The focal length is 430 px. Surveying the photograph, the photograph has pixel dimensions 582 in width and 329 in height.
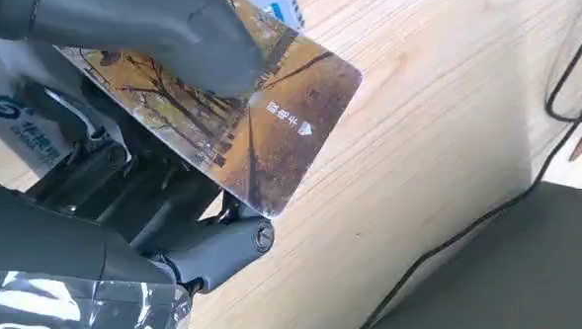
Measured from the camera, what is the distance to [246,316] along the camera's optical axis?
29.1cm

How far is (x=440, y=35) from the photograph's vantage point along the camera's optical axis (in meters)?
0.278

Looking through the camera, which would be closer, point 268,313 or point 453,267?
point 268,313

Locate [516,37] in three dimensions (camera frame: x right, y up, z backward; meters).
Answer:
(0.164, 0.094, -0.326)

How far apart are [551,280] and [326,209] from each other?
186mm

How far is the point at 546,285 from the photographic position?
342 millimetres

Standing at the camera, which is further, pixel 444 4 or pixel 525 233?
pixel 525 233

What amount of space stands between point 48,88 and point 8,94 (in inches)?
0.53

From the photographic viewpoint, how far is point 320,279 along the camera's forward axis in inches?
12.66

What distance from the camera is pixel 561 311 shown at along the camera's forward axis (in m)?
0.319

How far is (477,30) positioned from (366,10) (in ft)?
0.344

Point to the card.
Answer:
(258,115)

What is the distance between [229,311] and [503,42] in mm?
269

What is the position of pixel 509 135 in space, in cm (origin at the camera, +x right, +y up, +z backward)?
(18.6, 2.5, -38.7)

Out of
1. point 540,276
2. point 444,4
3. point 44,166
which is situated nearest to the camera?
point 44,166

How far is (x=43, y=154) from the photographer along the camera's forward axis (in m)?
0.145

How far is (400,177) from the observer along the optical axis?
0.321 m

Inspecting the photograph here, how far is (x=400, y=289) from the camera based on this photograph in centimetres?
39.2
